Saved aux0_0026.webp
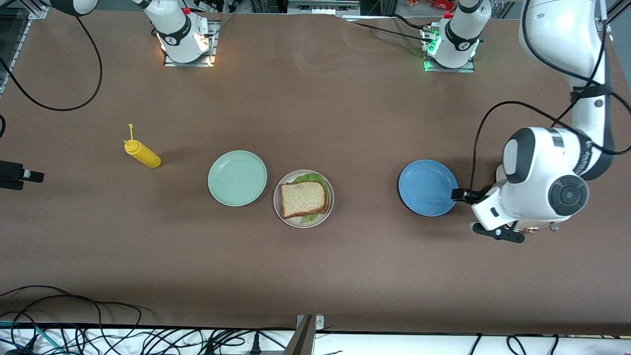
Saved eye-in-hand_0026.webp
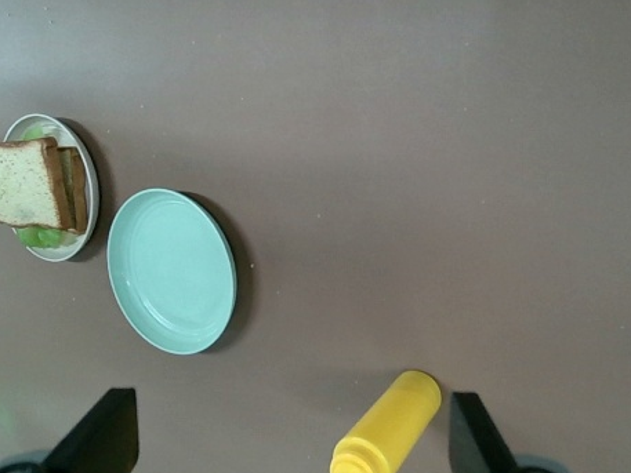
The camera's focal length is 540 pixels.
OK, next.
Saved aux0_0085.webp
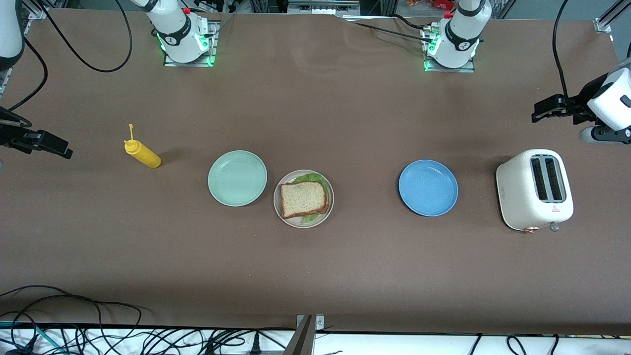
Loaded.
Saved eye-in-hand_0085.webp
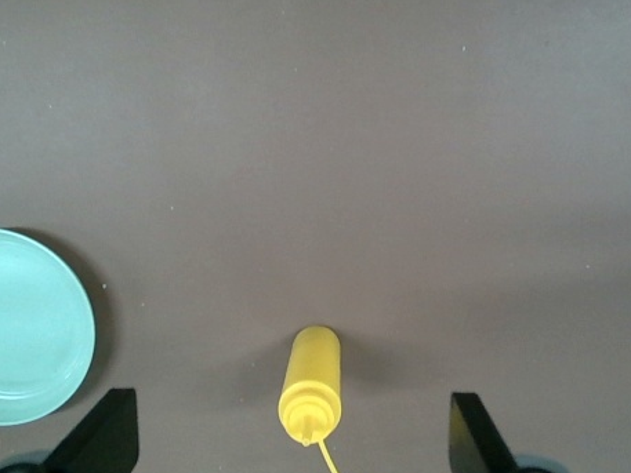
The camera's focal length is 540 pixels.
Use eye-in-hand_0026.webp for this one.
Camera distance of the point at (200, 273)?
The point at (200, 273) lies at roughly 633 millimeters from the camera.
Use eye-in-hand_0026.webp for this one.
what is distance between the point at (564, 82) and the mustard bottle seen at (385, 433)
From the point at (564, 82) to the mustard bottle seen at (385, 433) it is 309 millimeters.
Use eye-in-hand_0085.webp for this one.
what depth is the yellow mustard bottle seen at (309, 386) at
The yellow mustard bottle seen at (309, 386) appears at a camera distance of 412 millimeters.
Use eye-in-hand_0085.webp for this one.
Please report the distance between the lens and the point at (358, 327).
The estimated depth of the point at (358, 327) from the camera is 540 millimeters.
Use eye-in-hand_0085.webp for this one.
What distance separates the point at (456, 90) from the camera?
The point at (456, 90) sits 495 millimeters from the camera.
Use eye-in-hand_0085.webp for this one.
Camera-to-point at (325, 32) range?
Looking through the camera, the point at (325, 32) is about 490 millimeters away.
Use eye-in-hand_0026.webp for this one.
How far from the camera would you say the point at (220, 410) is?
Relative to the camera, the point at (220, 410) sits at a depth of 667 millimeters.
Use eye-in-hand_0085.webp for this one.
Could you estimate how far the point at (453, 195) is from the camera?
The camera is separated from the point at (453, 195) by 512 millimeters.
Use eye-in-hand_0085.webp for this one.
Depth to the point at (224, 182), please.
The distance between the lens and the point at (224, 182) is 519 millimeters.
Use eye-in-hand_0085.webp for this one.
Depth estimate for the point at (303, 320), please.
The range from the camera to the point at (303, 320) is 541 millimeters.
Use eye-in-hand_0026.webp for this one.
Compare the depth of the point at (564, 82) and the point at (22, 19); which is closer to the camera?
Looking at the point at (564, 82) and the point at (22, 19), what sits nearer the lens is the point at (564, 82).
